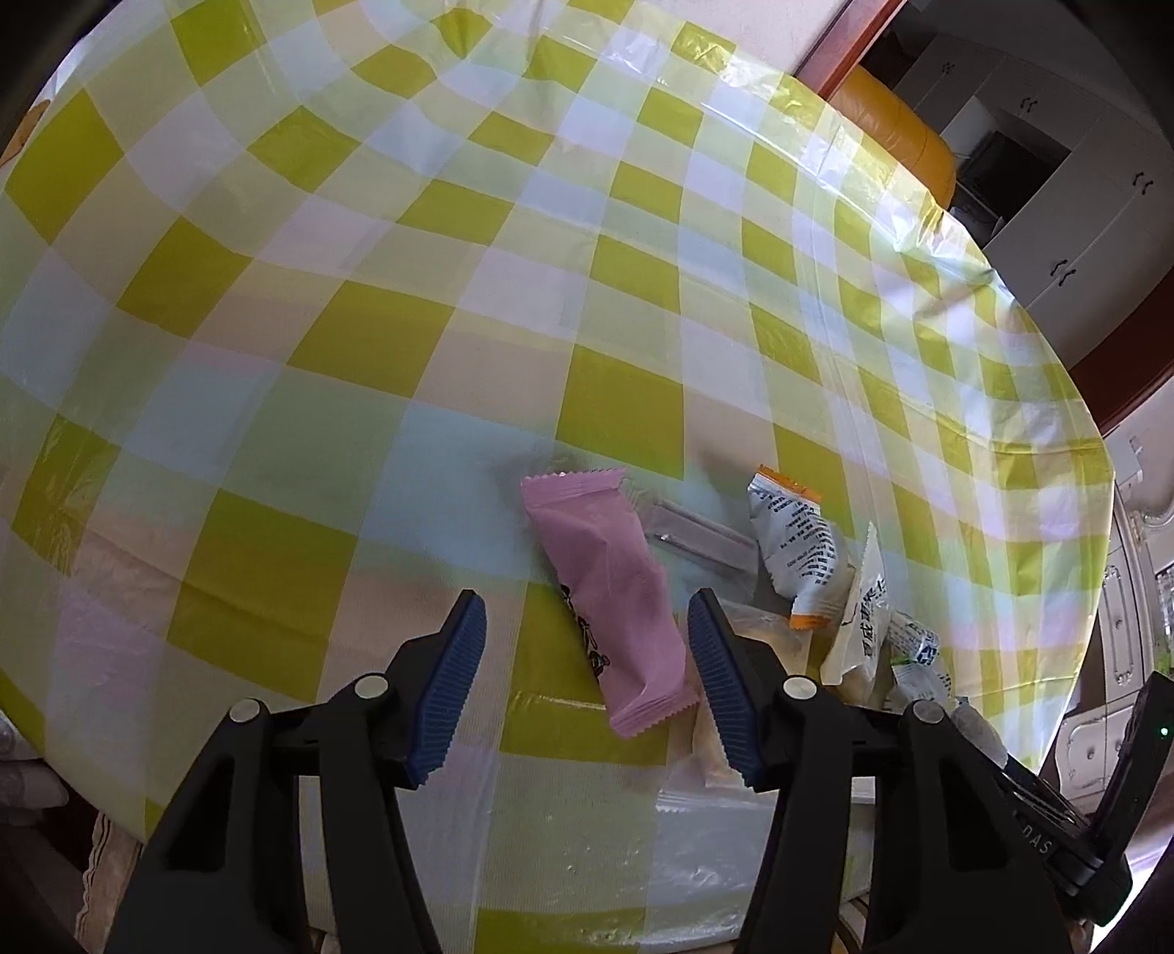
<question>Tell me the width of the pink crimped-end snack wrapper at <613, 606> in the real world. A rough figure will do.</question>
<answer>around 3 centimeters</answer>
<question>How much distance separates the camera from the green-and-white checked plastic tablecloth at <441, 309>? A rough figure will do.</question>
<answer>around 18 centimeters</answer>
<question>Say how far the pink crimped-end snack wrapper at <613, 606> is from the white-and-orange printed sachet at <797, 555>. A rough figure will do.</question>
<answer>around 8 centimeters</answer>
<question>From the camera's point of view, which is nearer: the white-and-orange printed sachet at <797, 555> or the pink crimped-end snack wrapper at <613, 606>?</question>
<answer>the pink crimped-end snack wrapper</answer>
